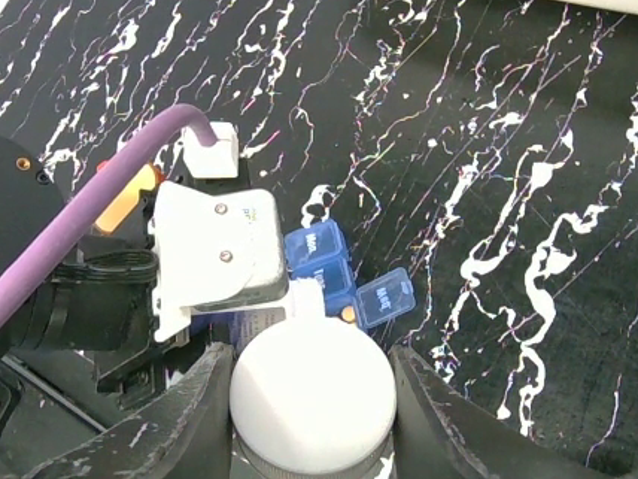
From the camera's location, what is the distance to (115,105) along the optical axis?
0.572 meters

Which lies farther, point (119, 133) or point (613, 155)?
point (119, 133)

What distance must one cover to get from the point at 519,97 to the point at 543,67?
2.7 cm

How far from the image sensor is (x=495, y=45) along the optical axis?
0.431m

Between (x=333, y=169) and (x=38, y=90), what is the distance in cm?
38.0

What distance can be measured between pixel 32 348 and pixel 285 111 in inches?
11.57

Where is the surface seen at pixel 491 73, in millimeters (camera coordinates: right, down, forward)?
(124, -118, 424)

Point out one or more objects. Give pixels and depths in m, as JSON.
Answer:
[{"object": "white cap", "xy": [313, 415], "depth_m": 0.128}]

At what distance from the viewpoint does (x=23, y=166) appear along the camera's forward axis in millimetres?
192

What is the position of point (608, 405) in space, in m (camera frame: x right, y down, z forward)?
(0.161, 0.092, 0.316)

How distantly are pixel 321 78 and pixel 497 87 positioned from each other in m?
0.143

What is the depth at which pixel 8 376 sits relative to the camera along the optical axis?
0.490 meters

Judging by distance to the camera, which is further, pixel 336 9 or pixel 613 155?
pixel 336 9

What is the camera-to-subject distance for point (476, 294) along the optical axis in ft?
1.207

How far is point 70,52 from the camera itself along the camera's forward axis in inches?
24.97

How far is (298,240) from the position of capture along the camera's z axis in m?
0.406

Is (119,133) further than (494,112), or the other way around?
(119,133)

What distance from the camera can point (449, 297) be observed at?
1.227 ft
